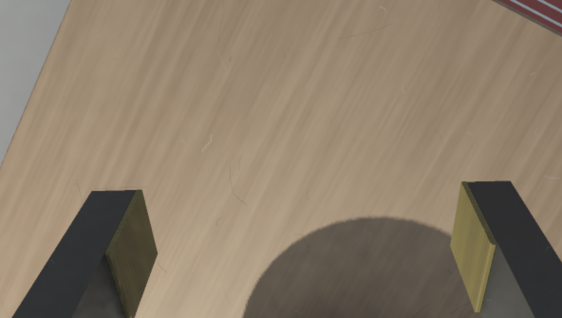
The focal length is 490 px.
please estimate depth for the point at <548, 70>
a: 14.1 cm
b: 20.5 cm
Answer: b
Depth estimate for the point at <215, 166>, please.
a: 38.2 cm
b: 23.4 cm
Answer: b
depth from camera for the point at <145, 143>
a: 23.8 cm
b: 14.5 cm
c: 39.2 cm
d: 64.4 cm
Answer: a
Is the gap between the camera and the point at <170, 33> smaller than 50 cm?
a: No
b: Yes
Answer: b
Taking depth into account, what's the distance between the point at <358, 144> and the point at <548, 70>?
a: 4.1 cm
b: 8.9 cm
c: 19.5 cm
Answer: b
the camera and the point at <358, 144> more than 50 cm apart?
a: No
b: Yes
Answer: a
